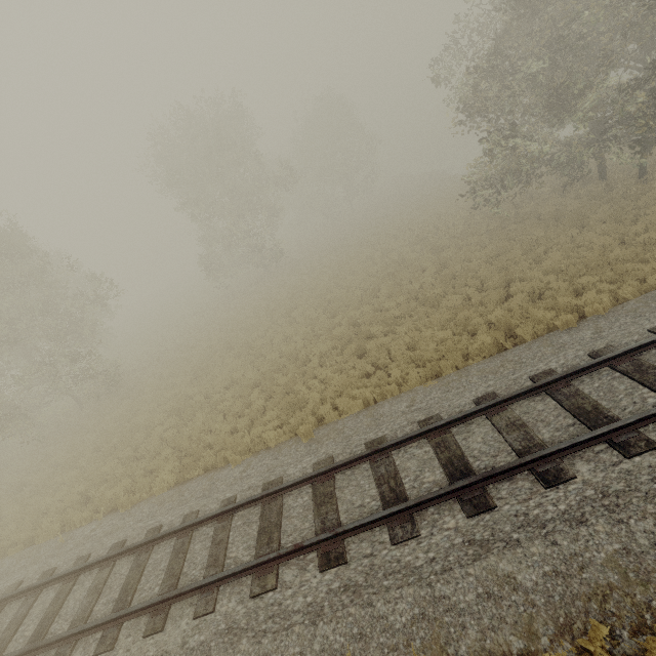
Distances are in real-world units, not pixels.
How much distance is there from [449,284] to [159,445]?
13984 mm

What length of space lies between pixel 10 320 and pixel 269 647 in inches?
689

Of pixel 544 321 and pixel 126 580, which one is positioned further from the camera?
pixel 544 321

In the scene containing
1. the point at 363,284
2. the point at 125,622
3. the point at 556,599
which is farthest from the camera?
the point at 363,284

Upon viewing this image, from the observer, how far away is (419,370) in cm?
1006

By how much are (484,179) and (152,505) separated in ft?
66.4

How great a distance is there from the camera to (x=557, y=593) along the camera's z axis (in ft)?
14.7

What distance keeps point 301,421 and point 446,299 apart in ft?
25.3

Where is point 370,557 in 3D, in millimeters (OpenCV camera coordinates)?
(744, 4005, 5734)

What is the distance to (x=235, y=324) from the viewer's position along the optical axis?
21891 mm

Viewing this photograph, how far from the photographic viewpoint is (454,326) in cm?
1144

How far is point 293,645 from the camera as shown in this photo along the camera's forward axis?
206 inches

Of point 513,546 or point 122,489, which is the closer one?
point 513,546

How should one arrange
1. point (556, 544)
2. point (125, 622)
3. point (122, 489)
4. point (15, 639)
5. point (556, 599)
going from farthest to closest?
point (122, 489), point (15, 639), point (125, 622), point (556, 544), point (556, 599)

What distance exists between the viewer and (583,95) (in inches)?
502

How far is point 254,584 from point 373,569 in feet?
7.57

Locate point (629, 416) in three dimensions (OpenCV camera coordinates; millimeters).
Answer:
(5497, 1614, 5973)

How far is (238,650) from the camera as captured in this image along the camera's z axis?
18.0 feet

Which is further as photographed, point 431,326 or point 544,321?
point 431,326

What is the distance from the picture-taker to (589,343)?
789cm

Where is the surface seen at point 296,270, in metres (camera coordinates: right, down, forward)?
(-2.79, -5.17, 29.30)

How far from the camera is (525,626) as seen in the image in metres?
4.38

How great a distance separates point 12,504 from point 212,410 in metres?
8.23
